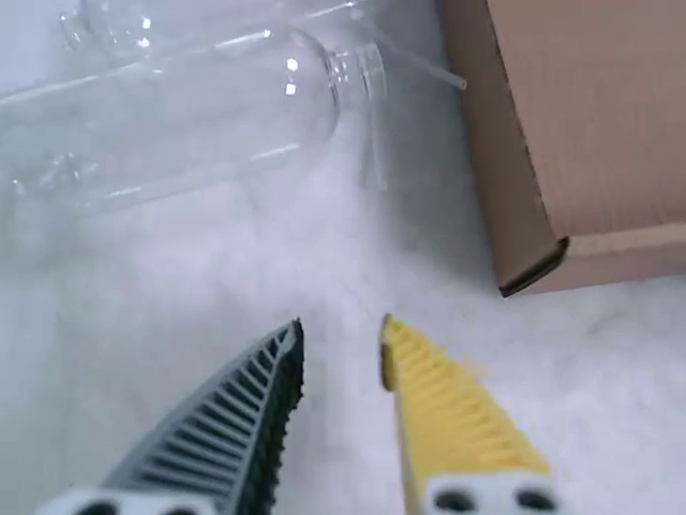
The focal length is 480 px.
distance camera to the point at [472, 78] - 15.7 cm
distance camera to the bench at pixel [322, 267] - 16.7 cm
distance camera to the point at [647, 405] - 14.6 cm
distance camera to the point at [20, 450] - 15.9 cm
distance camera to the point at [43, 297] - 17.2 cm
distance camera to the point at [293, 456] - 15.2 cm
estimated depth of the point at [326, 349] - 15.9 cm
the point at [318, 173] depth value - 17.7 cm
